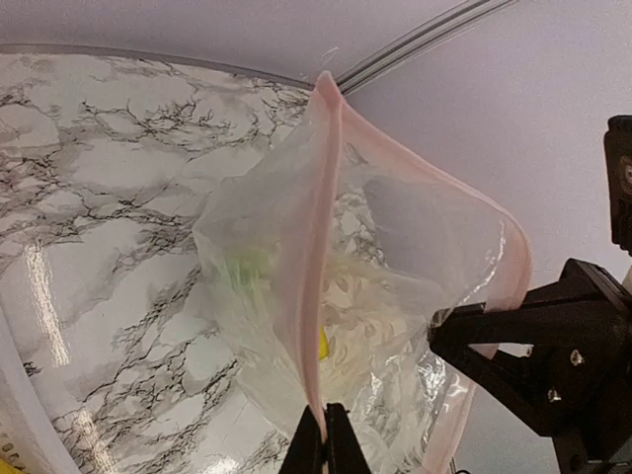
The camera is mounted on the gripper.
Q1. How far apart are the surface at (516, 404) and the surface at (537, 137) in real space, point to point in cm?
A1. roughly 47.9 centimetres

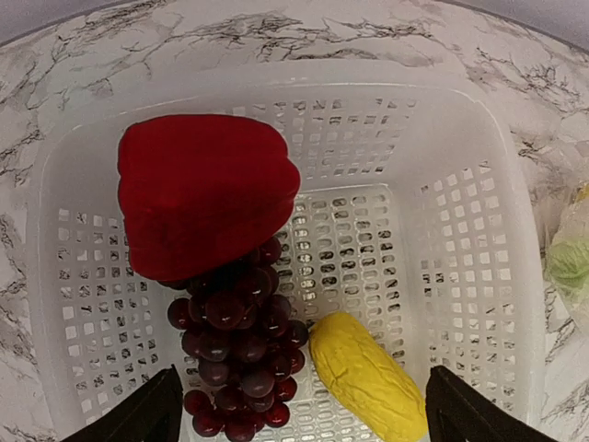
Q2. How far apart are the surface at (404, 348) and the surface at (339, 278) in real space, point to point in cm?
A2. roughly 7.8 centimetres

